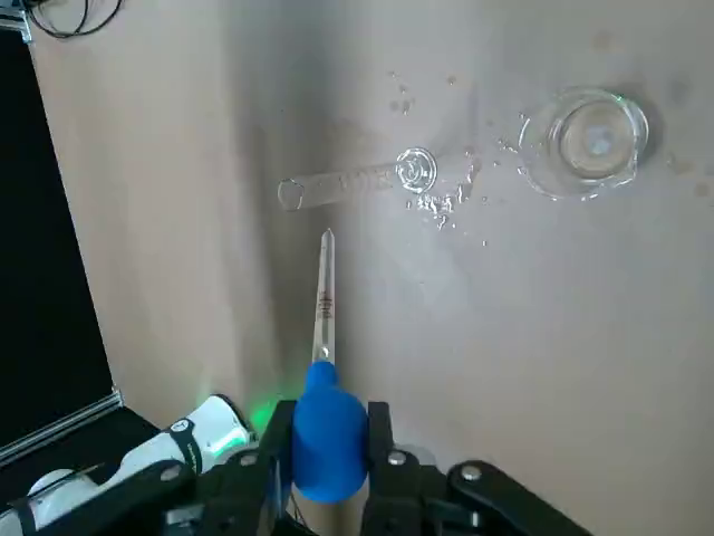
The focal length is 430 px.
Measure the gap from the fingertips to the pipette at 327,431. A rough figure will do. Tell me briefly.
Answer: The separation between the fingertips and the pipette at 327,431 measures 0.03 m.
